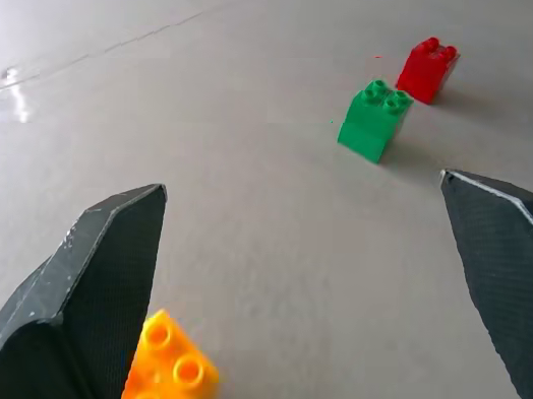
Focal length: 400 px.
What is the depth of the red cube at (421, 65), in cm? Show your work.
Physical span ≈ 3.2 cm
Edge pixels: (407, 58), (445, 78)
Apparent span = √((445 - 407)² + (78 - 58)²) = 43 px
Distance from the camera = focal length × physical span / apparent span = 400 × 3.2 / 43 = 29.8 cm
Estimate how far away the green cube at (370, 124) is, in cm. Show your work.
Physical span ≈ 4.6 cm
Edge pixels: (357, 151), (389, 87)
Apparent span = √((389 - 357)² + (151 - 87)²) = 72 px
Distance from the camera = focal length × physical span / apparent span = 400 × 4.6 / 72 = 25.6 cm
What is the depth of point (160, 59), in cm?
31.7
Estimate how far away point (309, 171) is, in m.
0.25
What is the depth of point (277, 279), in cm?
19.4
